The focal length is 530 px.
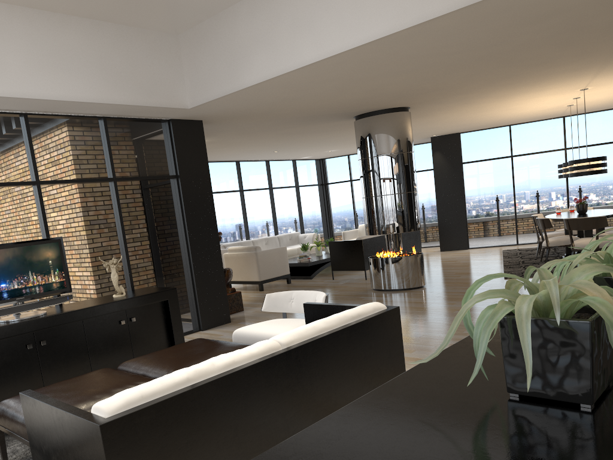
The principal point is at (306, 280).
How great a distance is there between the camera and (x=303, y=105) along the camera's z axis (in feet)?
22.2

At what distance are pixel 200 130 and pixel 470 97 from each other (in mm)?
3920

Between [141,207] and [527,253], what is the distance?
7.62 m

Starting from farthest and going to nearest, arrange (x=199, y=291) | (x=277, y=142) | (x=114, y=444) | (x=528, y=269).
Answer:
1. (x=277, y=142)
2. (x=199, y=291)
3. (x=114, y=444)
4. (x=528, y=269)

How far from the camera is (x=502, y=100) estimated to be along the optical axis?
8.37 metres

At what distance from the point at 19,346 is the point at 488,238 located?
10.5 metres

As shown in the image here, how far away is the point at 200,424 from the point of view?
2267 millimetres

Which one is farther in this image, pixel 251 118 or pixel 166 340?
pixel 251 118

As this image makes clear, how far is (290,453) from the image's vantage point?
0.82 metres

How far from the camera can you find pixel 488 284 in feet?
25.8

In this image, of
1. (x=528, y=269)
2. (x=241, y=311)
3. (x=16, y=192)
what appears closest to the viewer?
(x=528, y=269)

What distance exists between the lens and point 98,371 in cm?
375

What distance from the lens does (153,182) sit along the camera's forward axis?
21.5 ft

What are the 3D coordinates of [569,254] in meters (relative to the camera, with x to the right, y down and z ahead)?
(4.62, -0.46, 9.27)

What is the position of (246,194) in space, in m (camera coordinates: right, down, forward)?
(-1.45, -2.10, 12.87)

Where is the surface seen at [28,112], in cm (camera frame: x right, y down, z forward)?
(-286, -173, 543)

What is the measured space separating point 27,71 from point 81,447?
4137 mm

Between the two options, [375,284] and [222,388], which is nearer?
[222,388]

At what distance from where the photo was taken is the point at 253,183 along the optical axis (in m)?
13.0

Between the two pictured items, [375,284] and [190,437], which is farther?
[375,284]

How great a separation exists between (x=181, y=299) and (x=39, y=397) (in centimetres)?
451

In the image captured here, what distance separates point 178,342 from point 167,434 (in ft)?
12.6

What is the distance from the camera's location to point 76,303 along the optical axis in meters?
5.56
